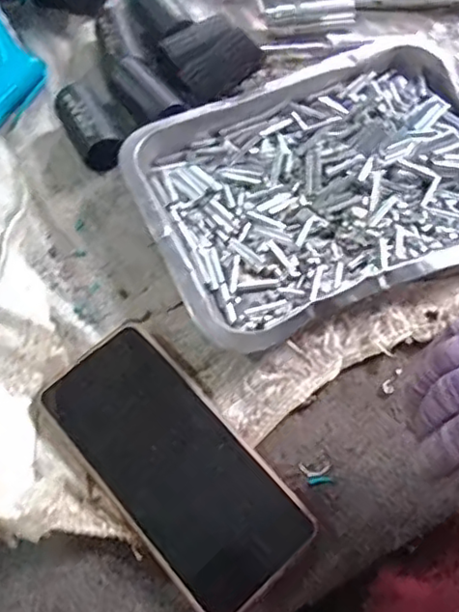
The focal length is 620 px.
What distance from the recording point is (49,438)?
0.352 meters

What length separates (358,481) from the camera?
0.351 meters

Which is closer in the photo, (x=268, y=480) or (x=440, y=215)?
(x=268, y=480)

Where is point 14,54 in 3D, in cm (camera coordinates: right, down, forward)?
(-16.5, -19.3, 46.4)

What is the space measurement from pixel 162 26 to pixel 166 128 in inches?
4.74

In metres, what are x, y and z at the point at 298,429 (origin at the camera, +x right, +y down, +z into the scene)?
(0.039, 0.071, 0.364)

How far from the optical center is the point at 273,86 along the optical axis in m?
0.454

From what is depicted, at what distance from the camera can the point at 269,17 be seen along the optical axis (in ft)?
1.646

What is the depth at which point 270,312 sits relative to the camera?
0.386 metres

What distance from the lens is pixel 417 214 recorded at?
1.383ft

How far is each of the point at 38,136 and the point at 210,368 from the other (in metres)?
0.230

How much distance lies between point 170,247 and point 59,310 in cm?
8.8

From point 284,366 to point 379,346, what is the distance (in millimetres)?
58

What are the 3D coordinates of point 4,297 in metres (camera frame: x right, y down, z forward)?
(-0.129, -0.005, 0.349)

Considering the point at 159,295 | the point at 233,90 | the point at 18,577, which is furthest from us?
the point at 233,90

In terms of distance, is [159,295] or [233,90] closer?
[159,295]

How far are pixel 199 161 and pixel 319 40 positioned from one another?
166 millimetres

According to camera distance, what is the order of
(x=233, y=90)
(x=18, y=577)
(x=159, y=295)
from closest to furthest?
(x=18, y=577) < (x=159, y=295) < (x=233, y=90)

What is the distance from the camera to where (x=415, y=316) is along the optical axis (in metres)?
0.390

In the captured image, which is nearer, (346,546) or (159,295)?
(346,546)

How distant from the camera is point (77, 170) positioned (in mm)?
453

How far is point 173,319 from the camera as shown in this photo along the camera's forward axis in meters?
0.396

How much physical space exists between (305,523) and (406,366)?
0.361 feet
